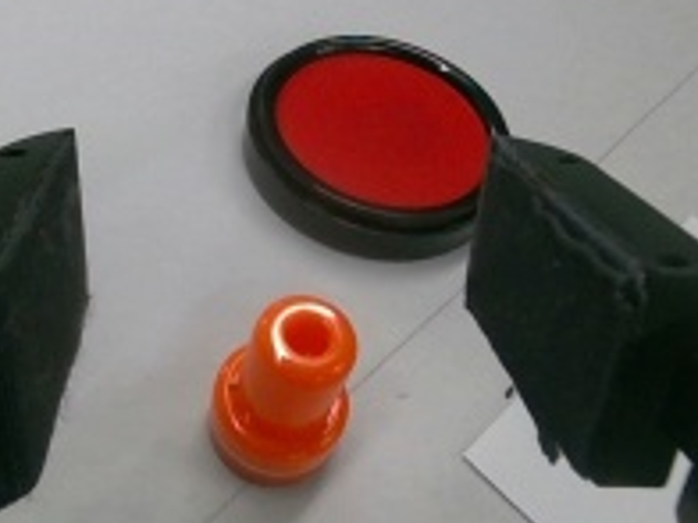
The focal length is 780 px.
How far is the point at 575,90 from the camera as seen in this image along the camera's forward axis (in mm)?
246

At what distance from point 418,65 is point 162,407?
4.68 inches

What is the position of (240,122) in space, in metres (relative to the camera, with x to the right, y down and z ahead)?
(-0.029, -0.037, 0.204)

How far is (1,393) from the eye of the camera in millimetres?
75

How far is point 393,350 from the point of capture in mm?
174

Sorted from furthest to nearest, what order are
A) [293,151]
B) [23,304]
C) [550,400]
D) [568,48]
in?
[568,48] → [293,151] → [550,400] → [23,304]

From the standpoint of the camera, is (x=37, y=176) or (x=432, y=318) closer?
(x=37, y=176)

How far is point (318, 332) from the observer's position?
0.13 meters

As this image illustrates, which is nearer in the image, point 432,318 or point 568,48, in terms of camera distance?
point 432,318

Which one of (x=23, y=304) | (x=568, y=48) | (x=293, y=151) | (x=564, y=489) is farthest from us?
(x=568, y=48)

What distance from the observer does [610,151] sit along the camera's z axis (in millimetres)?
233

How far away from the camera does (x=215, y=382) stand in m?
0.14

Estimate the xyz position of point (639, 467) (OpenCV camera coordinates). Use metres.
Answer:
(0.032, 0.023, 0.092)

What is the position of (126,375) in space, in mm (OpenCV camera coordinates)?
(-46, 23, 153)

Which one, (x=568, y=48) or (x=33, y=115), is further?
(x=568, y=48)

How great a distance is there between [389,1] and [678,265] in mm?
187

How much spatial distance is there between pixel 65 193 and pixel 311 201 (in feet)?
0.28

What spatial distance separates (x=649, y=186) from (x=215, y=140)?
0.12 metres

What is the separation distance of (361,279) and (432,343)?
0.02 meters

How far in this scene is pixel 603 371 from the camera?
88 millimetres

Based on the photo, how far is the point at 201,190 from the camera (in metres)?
0.19

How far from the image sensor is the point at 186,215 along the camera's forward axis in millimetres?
181

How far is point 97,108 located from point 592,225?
0.466 ft
